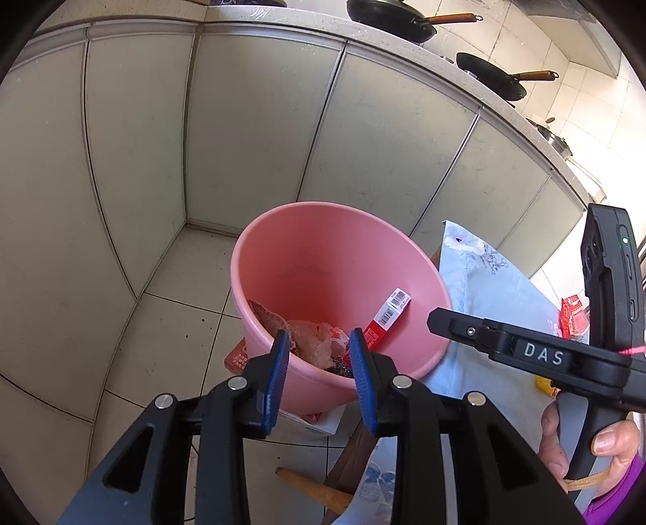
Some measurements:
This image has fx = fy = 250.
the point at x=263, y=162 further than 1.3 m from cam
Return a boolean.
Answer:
False
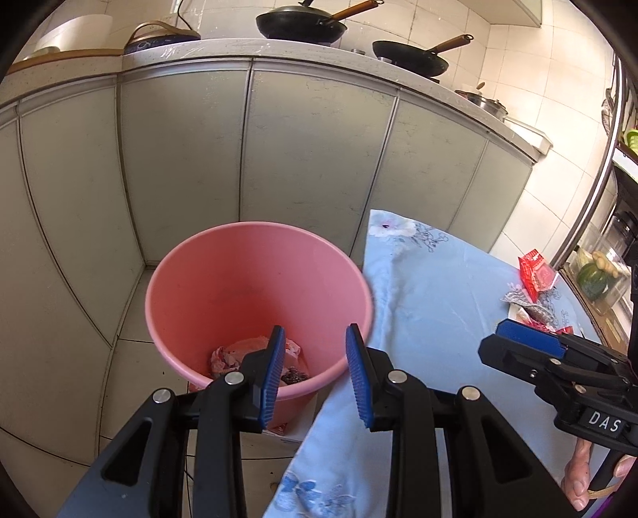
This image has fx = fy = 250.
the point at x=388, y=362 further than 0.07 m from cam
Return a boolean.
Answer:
True
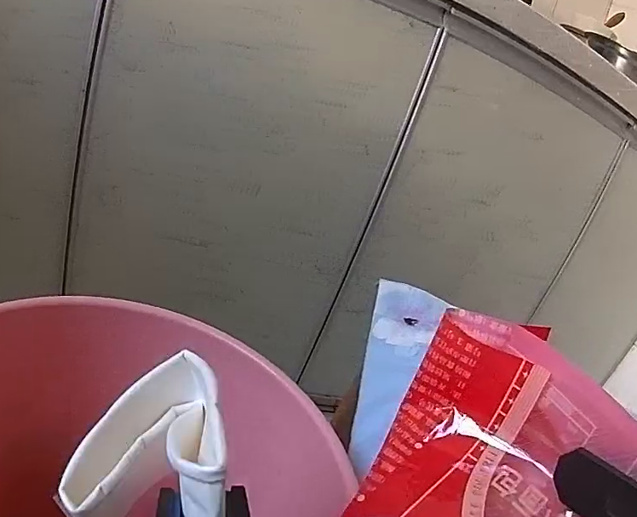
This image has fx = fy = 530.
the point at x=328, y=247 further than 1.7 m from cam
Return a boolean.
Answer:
False
